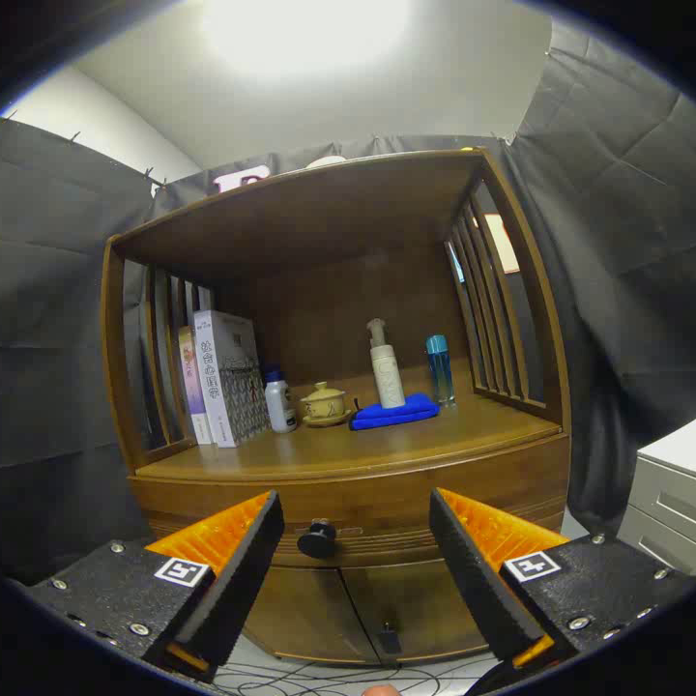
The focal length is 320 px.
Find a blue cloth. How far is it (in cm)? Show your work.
Position in the image: (378, 417)
Endpoints: (354, 417), (435, 403)
Span in pixels = sqrt((435 - 354)^2 + (417 - 403)^2) = 82 px
Real span: about 12.8 cm
Depth = focal length * real span / span in pixels = 320 * 12.8 / 82 = 50.0 cm
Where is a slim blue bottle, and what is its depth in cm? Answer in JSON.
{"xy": [439, 356], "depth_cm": 53.1}
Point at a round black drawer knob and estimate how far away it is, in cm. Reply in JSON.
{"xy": [318, 537], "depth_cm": 25.5}
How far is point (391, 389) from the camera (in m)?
0.549
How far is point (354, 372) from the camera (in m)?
0.642
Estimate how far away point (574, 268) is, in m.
0.868
